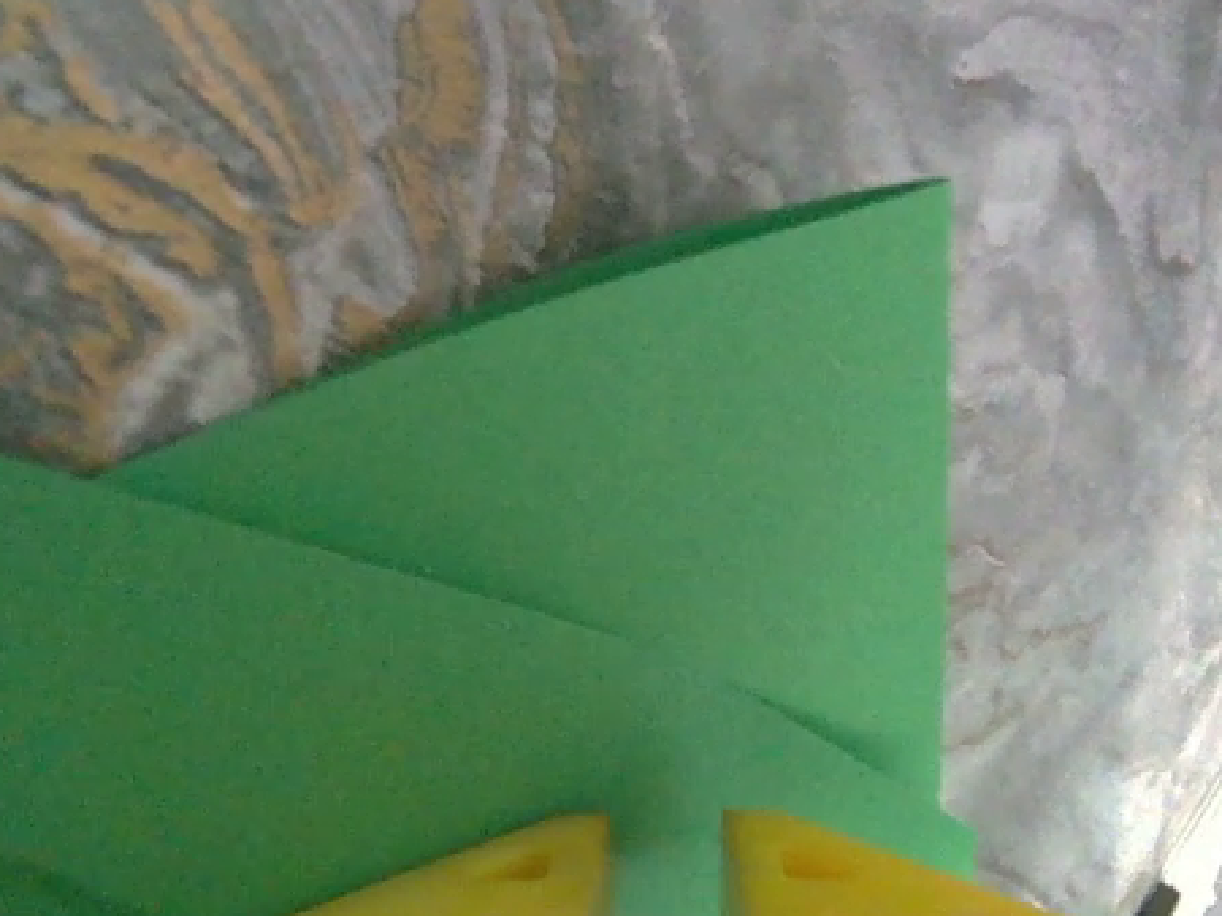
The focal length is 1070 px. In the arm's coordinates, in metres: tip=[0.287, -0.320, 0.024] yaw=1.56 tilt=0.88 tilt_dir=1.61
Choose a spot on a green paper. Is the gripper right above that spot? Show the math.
Green paper: pixel (207, 724)
Going straight down, the gripper lands at: (659, 870)
Offset right in the picture ≈ -0.033 m
Offset up in the picture ≈ 0.032 m
Picture right, in the arm's axes = (cos(yaw), sin(yaw)) = (cos(1.56), sin(1.56)) = (0.011, 1.000)
Picture up, in the arm's axes = (-sin(yaw), cos(yaw)) = (-1.000, 0.011)
Move = offset right · picture right + offset up · picture up = -0.033 · (0.011, 1.000) + 0.032 · (-1.000, 0.011) = (-0.032, -0.033) m
New position = tip + move = (0.287, -0.320) + (-0.032, -0.033) = (0.255, -0.353) m
Distance to move = √((-0.032)² + (-0.033)²) = 0.046 m
Lined up (within 0.02 m)? 0.046 ≥ 0.02, so no
